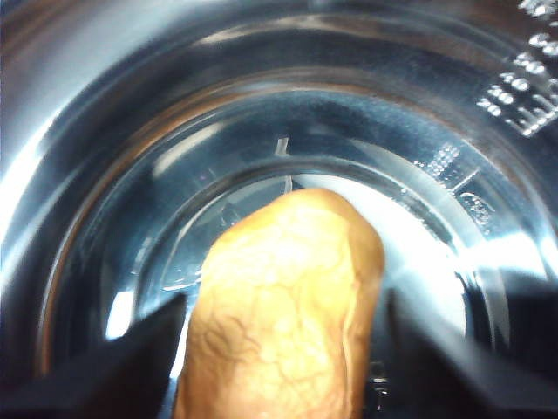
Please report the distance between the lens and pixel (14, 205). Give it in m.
Approximately 0.126 m.

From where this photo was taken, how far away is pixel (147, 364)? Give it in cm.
Approximately 9.4 cm.

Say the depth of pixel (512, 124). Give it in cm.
11.2 cm from the camera.

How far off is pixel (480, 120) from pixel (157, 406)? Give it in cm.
I'd say 12.1 cm.

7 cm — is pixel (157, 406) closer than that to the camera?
No.

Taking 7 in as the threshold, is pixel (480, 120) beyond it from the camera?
No.

